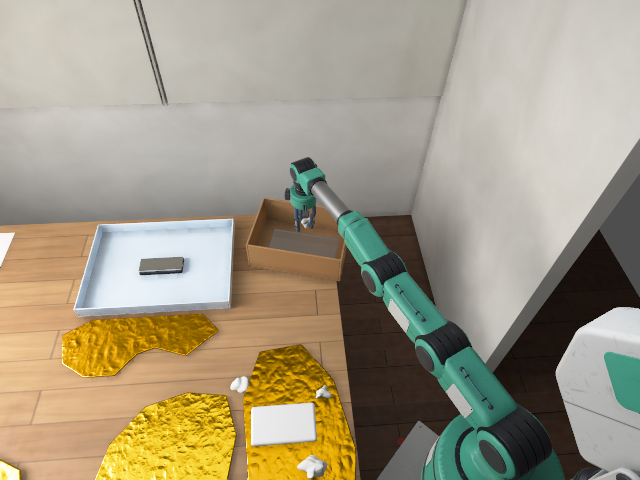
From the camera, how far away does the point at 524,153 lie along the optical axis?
5.449 ft

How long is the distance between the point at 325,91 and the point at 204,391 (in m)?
1.550

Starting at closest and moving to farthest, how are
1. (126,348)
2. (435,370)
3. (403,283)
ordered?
(435,370)
(403,283)
(126,348)

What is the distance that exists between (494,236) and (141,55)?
177.4 cm

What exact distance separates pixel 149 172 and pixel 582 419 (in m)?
2.610

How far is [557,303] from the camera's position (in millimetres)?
2800

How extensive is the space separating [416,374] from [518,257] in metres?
1.024

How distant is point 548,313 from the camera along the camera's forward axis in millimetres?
2755

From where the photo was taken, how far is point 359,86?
2395mm

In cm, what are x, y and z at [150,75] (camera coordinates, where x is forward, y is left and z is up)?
(225.8, 81.4, 79.0)

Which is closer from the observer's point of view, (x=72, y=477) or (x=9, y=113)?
(x=72, y=477)

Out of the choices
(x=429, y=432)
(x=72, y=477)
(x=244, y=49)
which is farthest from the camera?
(x=244, y=49)

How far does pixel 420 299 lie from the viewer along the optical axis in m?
1.324

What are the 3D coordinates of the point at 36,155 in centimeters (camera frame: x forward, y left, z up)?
(259.1, 156.2, 46.5)

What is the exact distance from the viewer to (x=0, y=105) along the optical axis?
7.607ft

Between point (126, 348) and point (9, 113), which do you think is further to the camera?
point (9, 113)

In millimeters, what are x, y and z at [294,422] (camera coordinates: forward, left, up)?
(1594, 86, -619)

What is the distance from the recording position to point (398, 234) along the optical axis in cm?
311.3

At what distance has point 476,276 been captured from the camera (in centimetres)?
214.3

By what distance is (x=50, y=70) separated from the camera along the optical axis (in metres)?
2.199

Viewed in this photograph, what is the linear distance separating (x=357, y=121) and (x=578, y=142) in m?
1.393

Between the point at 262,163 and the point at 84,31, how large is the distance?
42.91 inches

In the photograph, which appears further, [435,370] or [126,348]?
[126,348]
